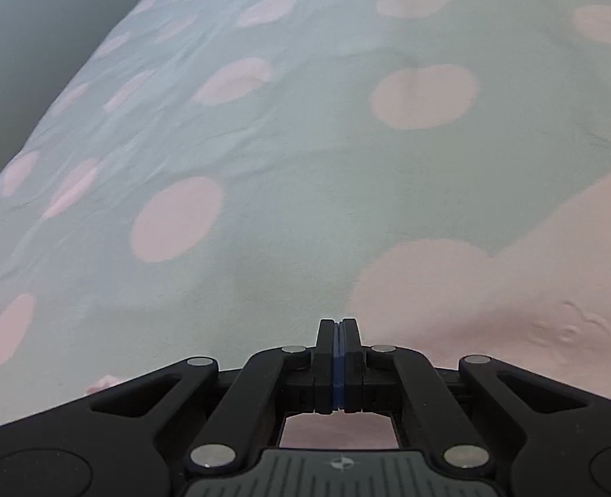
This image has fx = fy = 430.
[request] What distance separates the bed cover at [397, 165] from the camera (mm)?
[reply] 254 millimetres.
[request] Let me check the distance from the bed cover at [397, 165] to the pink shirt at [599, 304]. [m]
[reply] 0.142 metres.
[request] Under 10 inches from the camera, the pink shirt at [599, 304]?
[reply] Yes.
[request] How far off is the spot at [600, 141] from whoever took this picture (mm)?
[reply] 209 millimetres.
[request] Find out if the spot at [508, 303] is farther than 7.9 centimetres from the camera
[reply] Yes.
